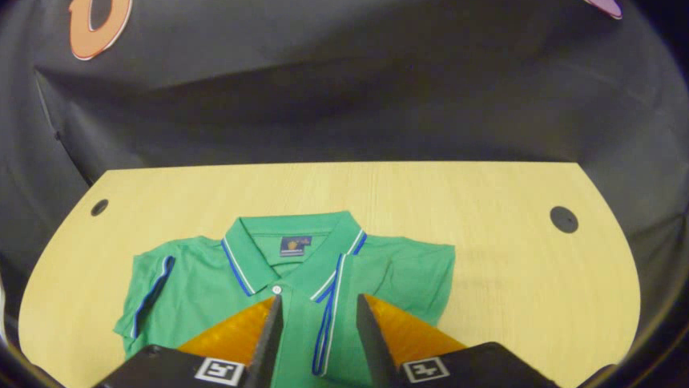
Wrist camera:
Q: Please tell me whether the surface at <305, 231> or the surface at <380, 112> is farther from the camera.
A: the surface at <380, 112>
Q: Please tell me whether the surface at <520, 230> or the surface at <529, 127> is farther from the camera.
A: the surface at <529, 127>
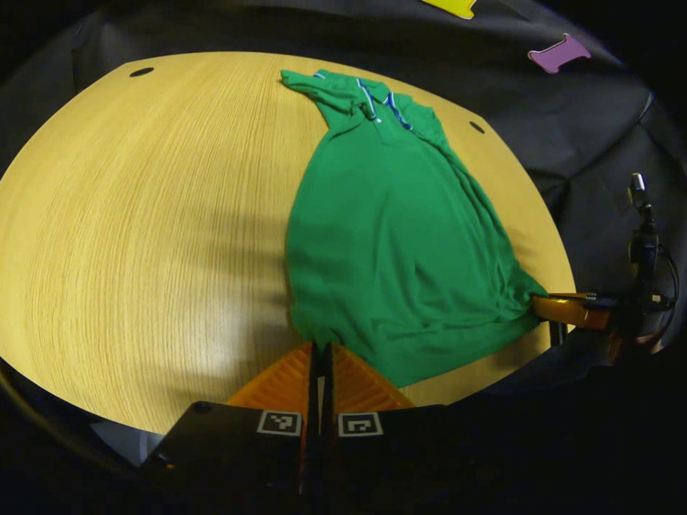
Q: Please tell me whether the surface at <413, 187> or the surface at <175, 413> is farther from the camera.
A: the surface at <413, 187>
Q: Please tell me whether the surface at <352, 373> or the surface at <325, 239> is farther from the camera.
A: the surface at <325, 239>
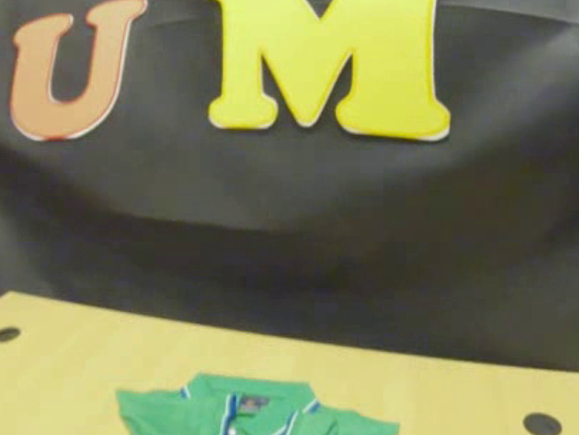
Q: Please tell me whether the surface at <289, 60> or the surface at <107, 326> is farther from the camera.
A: the surface at <107, 326>
